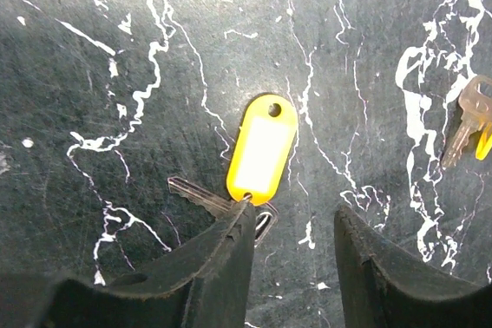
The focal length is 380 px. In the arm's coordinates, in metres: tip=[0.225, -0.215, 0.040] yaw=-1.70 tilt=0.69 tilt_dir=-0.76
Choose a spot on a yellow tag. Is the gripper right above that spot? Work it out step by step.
Yellow tag: at (268, 130)
Spot straight below the gripper: (276, 194)
Offset right in the image ≈ -0.003 m
Offset up in the image ≈ 0.028 m
Image right, in the arm's axes = (cos(yaw), sin(yaw)) = (cos(-1.70), sin(-1.70)) = (-0.129, -0.992)
Image up, in the arm's axes = (-sin(yaw), cos(yaw)) = (0.992, -0.129)
Move = offset right × image right + offset up × image up = -0.003 × (-0.129, -0.992) + 0.028 × (0.992, -0.129) = (0.028, -0.001) m
New position = tip + move = (0.225, -0.215) + (0.028, -0.001) = (0.253, -0.216) m
Length of the move = √(0.028² + (-0.001)²) = 0.028 m
Lined up (within 0.02 m)? 0.028 ≥ 0.02, so no
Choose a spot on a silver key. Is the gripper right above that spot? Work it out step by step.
Silver key: at (482, 108)
Spot straight below the gripper: (276, 194)
Offset right in the image ≈ 0.116 m
Offset up in the image ≈ 0.028 m
Image right, in the arm's axes = (cos(yaw), sin(yaw)) = (cos(-1.70), sin(-1.70)) = (-0.129, -0.992)
Image up, in the arm's axes = (-sin(yaw), cos(yaw)) = (0.992, -0.129)
Move = offset right × image right + offset up × image up = 0.116 × (-0.129, -0.992) + 0.028 × (0.992, -0.129) = (0.013, -0.119) m
New position = tip + move = (0.225, -0.215) + (0.013, -0.119) = (0.238, -0.334) m
Length of the move = √(0.013² + (-0.119)²) = 0.120 m
Lined up (within 0.02 m)? 0.120 ≥ 0.02, so no
